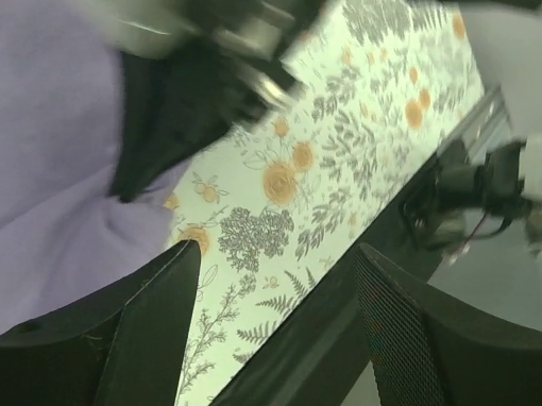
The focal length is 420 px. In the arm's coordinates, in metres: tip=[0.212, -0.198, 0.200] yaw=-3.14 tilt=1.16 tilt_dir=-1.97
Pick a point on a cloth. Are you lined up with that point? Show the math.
Cloth: at (38, 238)
Going straight down, the gripper lands at: (99, 249)
Gap right in the picture ≈ -0.038 m
Gap up in the picture ≈ 0.007 m
Picture right, in the arm's axes = (cos(yaw), sin(yaw)) = (cos(-3.14), sin(-3.14)) = (-1.000, -0.002)
Picture up, in the arm's axes = (-sin(yaw), cos(yaw)) = (0.002, -1.000)
Move = gap right * picture right + gap up * picture up = -0.038 * (-1.000, -0.002) + 0.007 * (0.002, -1.000) = (0.038, -0.007) m
Target = tip + move = (0.212, -0.198) + (0.038, -0.007) = (0.250, -0.205) m
Length of the move = sqrt(0.038^2 + (-0.007)^2) = 0.039 m
Lined up (within 0.02 m)? 0.039 >= 0.02, so no
